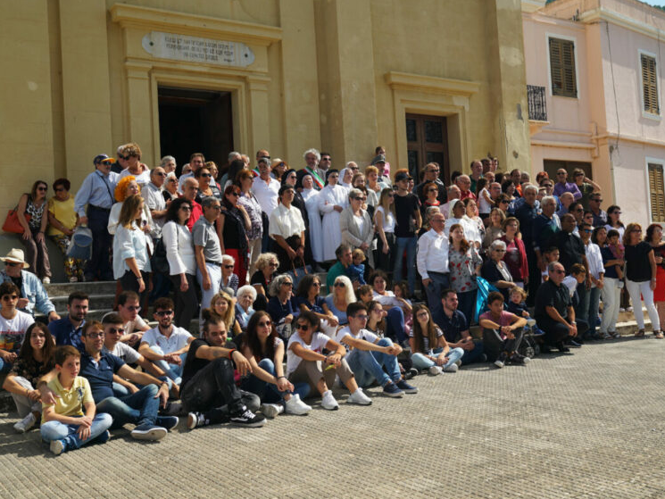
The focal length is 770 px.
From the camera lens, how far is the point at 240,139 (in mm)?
14274

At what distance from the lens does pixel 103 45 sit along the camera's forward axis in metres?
12.8

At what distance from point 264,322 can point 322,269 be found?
4384 millimetres

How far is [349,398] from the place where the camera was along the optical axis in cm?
777

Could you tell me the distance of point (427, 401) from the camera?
7522 millimetres

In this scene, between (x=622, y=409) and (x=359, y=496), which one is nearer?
(x=359, y=496)

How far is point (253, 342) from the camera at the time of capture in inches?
292

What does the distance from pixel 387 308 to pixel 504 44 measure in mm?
10198

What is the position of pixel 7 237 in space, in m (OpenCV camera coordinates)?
(-4.76, -0.18, 11.39)

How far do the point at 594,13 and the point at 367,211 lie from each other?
52.3 feet

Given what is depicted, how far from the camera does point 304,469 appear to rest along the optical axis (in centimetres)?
527

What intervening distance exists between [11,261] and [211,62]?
6871 mm

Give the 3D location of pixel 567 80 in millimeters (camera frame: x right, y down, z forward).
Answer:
(7197, -5170, 23749)

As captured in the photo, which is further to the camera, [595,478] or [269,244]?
[269,244]

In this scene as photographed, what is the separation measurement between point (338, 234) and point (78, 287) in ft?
12.0

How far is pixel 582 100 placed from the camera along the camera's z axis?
2407 centimetres

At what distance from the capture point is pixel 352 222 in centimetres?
1093

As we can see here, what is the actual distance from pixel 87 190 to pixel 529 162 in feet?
35.5

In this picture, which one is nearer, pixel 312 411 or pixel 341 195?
pixel 312 411

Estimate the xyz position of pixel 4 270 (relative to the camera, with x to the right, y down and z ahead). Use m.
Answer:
(-3.45, 0.23, 8.15)

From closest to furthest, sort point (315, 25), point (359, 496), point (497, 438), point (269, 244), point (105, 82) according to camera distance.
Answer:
1. point (359, 496)
2. point (497, 438)
3. point (269, 244)
4. point (105, 82)
5. point (315, 25)

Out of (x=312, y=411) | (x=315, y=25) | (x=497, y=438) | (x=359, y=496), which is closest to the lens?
(x=359, y=496)

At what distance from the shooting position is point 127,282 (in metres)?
8.64
